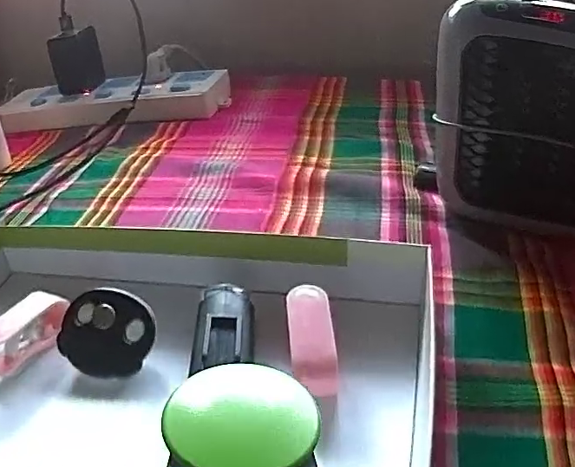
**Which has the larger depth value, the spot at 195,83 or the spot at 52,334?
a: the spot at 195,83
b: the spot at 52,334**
a: the spot at 195,83

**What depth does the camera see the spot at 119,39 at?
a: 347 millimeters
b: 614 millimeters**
b: 614 millimeters

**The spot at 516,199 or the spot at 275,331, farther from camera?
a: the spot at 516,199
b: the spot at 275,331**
a: the spot at 516,199

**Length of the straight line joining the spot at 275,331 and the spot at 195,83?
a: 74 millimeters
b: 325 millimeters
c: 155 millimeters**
b: 325 millimeters

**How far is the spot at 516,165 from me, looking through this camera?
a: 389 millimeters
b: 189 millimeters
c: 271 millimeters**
c: 271 millimeters

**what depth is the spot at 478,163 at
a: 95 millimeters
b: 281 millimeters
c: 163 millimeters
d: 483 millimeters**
b: 281 millimeters

